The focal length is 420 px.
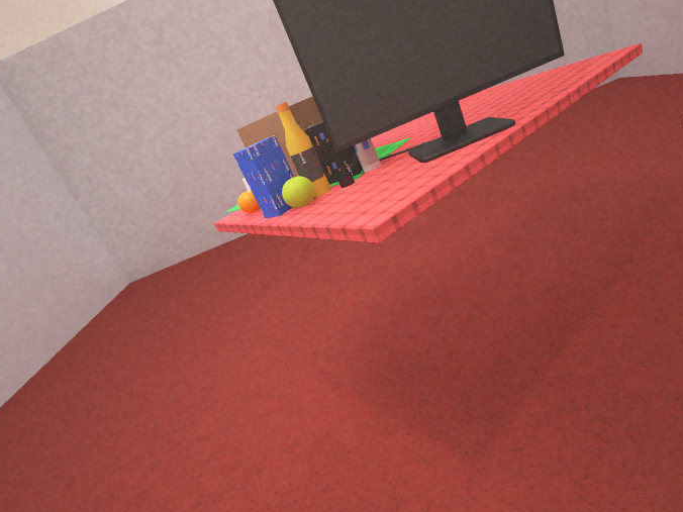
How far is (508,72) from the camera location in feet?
3.005

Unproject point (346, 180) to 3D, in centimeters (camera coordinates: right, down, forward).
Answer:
(1.0, -18.1, 99.8)

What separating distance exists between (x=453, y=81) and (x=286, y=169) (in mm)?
434

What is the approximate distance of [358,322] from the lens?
80.33 inches

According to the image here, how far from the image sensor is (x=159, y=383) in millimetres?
2321

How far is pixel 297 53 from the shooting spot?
883 mm

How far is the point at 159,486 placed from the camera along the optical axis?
1.574 metres

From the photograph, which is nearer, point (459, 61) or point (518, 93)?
point (459, 61)

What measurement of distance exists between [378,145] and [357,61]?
0.494m

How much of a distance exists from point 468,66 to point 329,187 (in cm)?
41.5

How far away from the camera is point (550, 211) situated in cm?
226.6

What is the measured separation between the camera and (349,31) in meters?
0.873

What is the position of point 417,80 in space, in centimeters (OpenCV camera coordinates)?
(16.7, -38.7, 91.3)

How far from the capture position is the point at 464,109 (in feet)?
4.410

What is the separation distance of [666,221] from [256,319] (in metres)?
2.118

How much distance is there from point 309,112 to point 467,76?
0.427m

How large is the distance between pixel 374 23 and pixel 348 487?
1.215m

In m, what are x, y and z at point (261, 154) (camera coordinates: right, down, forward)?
(-0.187, -0.238, 0.975)

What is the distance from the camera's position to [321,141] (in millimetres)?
1059
